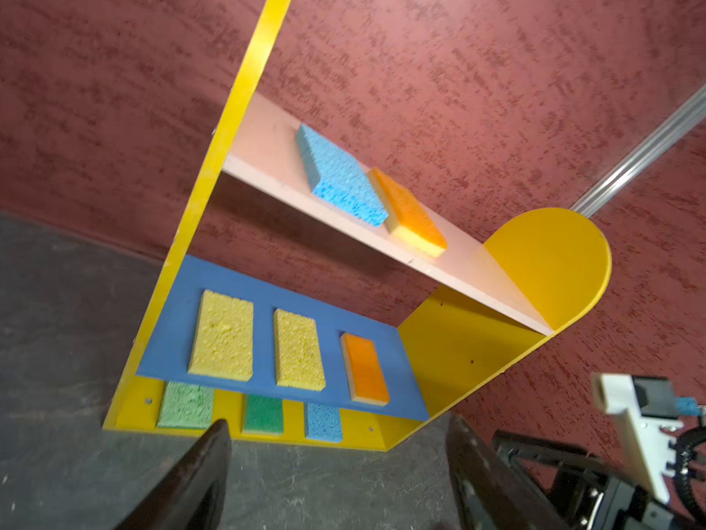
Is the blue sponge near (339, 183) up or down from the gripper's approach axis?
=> up
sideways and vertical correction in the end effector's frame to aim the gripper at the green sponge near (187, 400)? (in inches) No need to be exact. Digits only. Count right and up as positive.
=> -9, -11
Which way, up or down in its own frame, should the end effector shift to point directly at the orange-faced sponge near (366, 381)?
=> down
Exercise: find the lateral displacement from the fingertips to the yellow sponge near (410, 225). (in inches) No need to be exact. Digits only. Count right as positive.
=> 3
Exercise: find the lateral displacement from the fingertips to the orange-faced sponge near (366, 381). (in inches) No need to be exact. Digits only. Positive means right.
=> 2
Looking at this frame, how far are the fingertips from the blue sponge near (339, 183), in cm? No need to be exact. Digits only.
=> 20
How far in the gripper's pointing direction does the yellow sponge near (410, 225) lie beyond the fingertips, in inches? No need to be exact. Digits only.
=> 9
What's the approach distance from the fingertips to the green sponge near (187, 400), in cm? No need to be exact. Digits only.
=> 26
